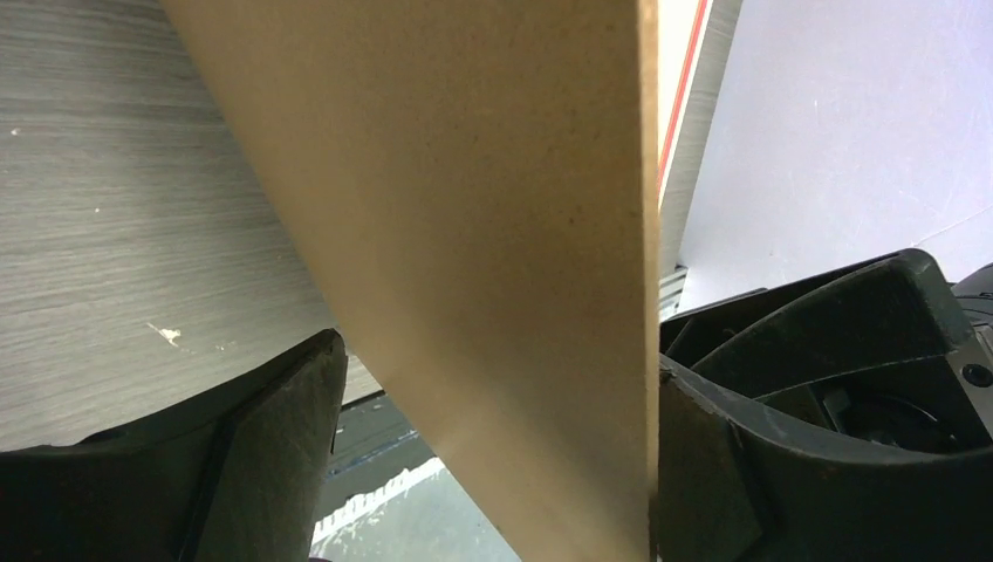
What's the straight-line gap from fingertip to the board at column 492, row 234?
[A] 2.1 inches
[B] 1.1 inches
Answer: [A] 2.1 inches
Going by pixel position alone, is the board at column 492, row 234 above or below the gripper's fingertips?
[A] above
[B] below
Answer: [A] above
